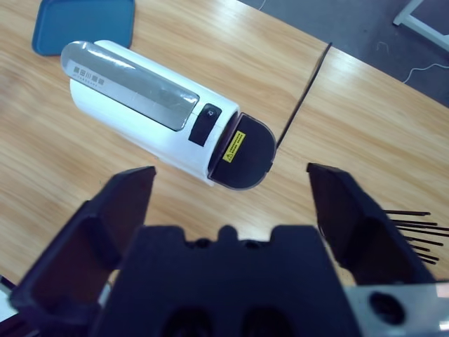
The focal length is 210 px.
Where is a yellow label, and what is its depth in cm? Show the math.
Position in the image: (239, 136)
Endpoints: (226, 161), (242, 132)
Size in the image = √((242 − 226)² + (161 − 132)²) = 33 px
Real size ≈ 4.6 cm
Depth = focal length × real size / size in the image = 210 × 4.6 / 33 = 29.3 cm
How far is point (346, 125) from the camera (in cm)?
46.3
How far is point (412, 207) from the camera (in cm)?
44.7
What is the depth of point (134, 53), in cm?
26.0
